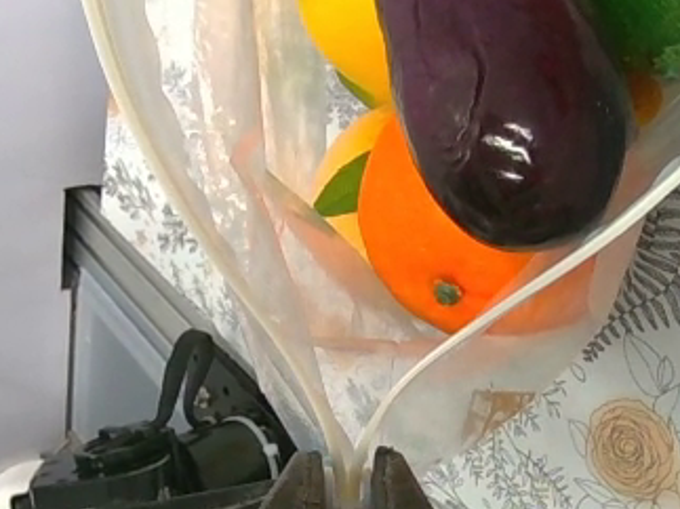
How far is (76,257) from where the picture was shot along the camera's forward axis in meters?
0.71

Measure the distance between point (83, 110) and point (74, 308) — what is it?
0.587ft

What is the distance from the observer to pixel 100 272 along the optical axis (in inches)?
26.68

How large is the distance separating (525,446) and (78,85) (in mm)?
460

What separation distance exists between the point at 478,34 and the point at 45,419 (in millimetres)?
726

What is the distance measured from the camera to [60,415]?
79.1 cm

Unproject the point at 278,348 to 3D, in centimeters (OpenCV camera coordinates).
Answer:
(-1.1, 1.7, 14.6)

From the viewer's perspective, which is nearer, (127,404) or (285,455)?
(285,455)

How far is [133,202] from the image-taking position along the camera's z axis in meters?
0.61

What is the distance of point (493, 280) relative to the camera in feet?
0.67

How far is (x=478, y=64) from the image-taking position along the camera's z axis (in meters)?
0.15

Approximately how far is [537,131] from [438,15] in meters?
0.03

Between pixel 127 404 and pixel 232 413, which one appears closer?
pixel 232 413

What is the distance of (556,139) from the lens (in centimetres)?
15.0

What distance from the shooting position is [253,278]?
0.488ft

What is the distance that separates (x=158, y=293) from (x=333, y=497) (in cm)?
49.2

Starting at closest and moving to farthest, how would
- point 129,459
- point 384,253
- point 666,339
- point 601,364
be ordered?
point 384,253 < point 666,339 < point 601,364 < point 129,459

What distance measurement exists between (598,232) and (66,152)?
57.6 centimetres

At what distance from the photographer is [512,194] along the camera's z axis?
152 millimetres

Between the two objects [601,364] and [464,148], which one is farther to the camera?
[601,364]

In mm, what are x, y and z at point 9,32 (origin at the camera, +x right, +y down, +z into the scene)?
(-230, -153, 603)

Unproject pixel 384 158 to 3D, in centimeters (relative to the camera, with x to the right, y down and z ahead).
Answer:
(1.1, -2.4, 21.3)

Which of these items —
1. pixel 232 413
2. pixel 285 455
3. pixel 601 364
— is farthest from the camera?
pixel 232 413
